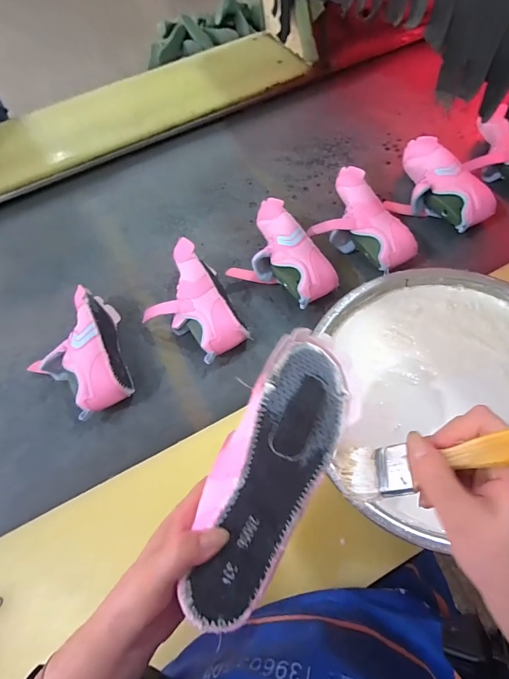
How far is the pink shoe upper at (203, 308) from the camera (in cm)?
62.9
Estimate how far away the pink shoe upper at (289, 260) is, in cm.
66.3
